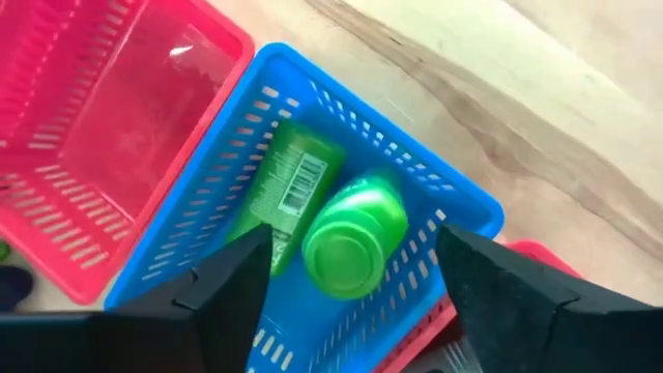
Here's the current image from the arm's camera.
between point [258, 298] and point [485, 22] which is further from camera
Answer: Looks like point [485, 22].
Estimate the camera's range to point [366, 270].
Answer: It's roughly 10.6 cm from the lens.
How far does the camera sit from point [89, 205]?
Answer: I'd say 20.4 cm.
